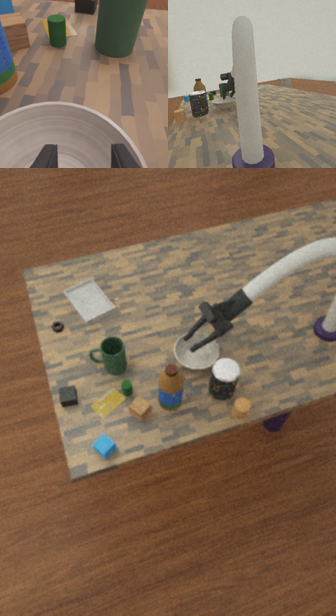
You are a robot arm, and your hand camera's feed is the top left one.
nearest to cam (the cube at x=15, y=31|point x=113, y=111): point x=113, y=111
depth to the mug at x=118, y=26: 22.9 cm
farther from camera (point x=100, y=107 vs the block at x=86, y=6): the block at x=86, y=6
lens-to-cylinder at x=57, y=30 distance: 25.7 cm
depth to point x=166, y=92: 21.7 cm
